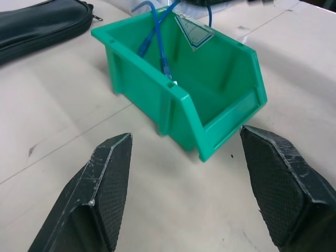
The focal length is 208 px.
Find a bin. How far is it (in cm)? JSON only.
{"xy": [183, 100], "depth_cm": 16.5}
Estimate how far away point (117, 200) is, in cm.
7.5
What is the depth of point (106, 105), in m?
0.263
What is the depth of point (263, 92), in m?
0.223
